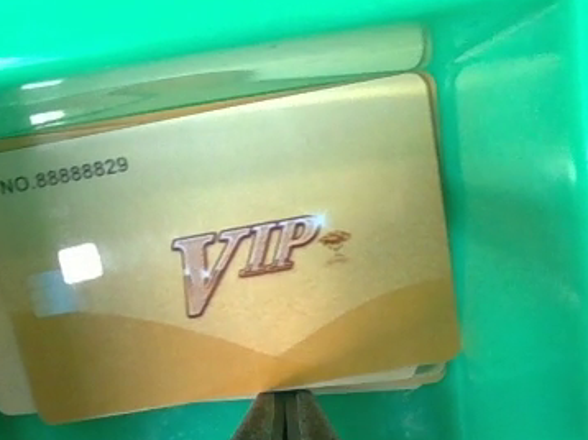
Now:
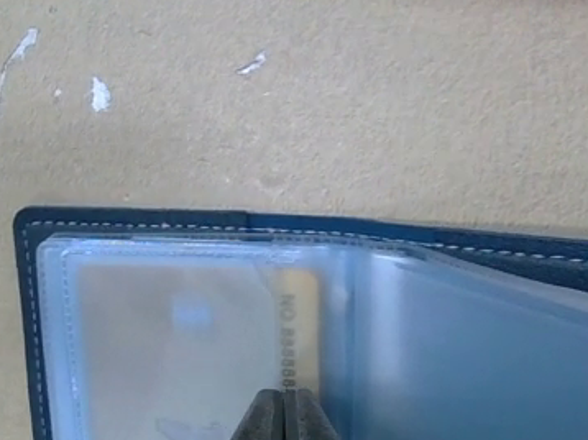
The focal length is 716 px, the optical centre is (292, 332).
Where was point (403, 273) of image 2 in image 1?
out of view
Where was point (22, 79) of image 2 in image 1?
out of view
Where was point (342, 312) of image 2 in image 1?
out of view
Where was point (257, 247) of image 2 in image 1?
out of view
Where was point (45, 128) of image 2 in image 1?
out of view
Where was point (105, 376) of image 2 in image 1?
out of view
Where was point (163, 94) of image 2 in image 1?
out of view
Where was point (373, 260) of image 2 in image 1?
out of view
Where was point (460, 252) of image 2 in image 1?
out of view
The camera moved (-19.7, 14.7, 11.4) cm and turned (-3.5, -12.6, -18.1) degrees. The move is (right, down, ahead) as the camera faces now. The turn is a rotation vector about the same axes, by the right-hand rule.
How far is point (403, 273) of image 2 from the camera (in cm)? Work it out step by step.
Match in image 1: out of view, so can't triangulate
Depth by eye ≈ 13.8 cm
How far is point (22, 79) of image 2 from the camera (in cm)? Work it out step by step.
Match in image 1: out of view, so can't triangulate
Depth by eye ≈ 16.1 cm
